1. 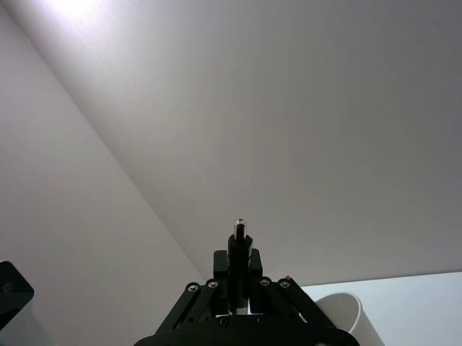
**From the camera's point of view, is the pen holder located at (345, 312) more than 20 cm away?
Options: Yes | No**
Yes

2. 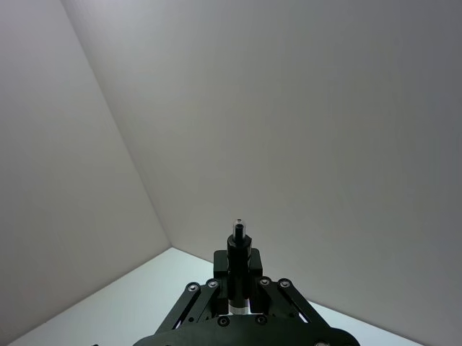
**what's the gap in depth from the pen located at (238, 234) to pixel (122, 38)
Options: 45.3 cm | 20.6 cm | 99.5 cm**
45.3 cm

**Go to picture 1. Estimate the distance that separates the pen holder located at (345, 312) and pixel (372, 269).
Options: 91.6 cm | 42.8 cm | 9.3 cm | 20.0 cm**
20.0 cm

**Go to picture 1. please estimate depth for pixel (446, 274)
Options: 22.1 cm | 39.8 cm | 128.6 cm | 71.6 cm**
39.8 cm

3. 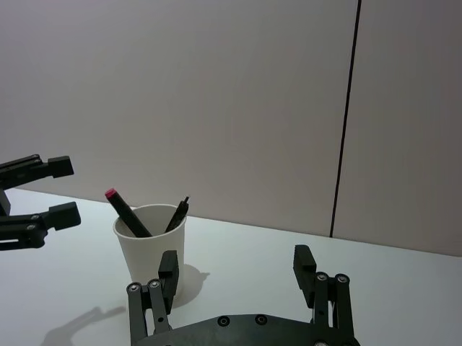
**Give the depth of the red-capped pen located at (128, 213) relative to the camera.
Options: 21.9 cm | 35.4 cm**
35.4 cm

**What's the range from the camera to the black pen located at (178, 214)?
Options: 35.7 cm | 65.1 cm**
35.7 cm

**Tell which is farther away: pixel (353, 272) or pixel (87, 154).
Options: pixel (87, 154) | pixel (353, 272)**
pixel (87, 154)

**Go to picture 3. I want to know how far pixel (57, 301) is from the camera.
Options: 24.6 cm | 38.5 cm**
38.5 cm

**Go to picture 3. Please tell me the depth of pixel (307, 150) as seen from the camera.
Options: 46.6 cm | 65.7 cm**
46.6 cm

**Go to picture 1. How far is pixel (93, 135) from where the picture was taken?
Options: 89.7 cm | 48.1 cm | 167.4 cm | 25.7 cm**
89.7 cm

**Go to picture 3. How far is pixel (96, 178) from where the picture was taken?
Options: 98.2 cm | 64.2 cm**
64.2 cm

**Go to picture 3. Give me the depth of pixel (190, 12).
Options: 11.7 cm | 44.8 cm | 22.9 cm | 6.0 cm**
44.8 cm

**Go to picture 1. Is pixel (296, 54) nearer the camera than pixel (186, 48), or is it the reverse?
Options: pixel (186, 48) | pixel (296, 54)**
pixel (296, 54)

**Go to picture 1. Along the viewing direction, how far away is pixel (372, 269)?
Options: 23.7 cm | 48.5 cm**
48.5 cm

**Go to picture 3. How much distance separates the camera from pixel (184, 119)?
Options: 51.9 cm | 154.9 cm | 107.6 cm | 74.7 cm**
51.9 cm

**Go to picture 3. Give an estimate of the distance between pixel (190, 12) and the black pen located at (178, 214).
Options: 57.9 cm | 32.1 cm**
32.1 cm

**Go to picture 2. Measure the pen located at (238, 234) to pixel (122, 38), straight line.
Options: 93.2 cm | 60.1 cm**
60.1 cm

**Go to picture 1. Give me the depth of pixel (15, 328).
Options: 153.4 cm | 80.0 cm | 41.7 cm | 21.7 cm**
21.7 cm

